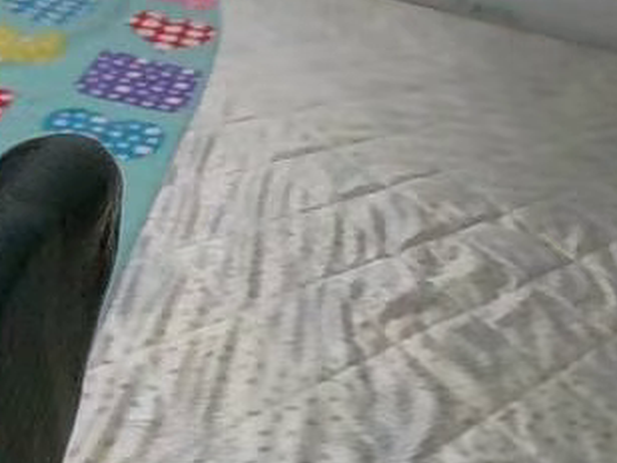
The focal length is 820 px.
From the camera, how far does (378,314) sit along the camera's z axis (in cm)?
71.6

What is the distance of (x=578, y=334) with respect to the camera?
753mm

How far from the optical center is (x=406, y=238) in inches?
32.52

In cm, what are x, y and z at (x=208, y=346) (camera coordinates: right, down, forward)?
(-7.7, 8.7, 64.1)

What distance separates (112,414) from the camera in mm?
569

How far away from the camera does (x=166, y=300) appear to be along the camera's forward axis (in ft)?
2.206

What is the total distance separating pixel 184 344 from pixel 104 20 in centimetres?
62.1

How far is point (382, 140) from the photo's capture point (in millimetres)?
995

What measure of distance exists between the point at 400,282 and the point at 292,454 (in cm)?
23.4

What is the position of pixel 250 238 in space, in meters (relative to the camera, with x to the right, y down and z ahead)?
(-0.054, 0.005, 0.768)

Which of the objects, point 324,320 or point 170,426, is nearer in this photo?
point 170,426

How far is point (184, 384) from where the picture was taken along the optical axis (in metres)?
0.604

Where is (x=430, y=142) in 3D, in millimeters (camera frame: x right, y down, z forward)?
(155, -113, 1020)

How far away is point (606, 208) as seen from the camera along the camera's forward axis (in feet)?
3.207

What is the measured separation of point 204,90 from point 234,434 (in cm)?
53.6

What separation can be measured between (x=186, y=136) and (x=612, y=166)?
1.901 ft

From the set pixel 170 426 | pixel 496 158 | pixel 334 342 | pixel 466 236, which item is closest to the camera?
pixel 170 426

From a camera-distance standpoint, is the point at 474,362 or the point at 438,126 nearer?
the point at 474,362

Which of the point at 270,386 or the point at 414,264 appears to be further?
the point at 414,264

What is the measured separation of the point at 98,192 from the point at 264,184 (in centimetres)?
76.0

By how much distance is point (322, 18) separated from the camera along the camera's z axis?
1.323m

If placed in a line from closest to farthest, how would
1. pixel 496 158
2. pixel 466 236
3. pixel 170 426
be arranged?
pixel 170 426 → pixel 466 236 → pixel 496 158

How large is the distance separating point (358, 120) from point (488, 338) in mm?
401
